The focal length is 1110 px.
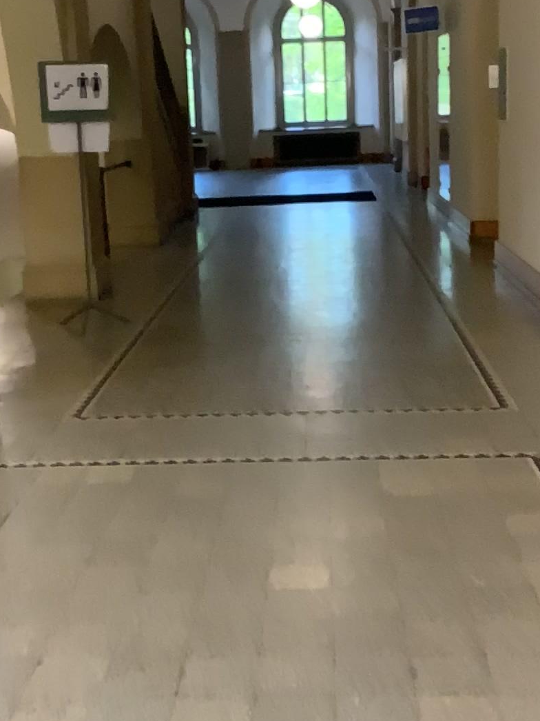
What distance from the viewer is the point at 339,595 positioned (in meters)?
3.37

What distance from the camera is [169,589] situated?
3449 mm

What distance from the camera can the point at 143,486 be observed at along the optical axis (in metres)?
4.40

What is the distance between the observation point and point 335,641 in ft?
10.1

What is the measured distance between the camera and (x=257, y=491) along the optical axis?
4.28 metres

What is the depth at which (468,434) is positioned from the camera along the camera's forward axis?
188 inches

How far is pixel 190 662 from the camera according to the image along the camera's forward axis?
301 centimetres

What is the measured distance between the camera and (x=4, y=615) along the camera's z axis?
3.31 meters

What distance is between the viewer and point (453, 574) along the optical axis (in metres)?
3.49
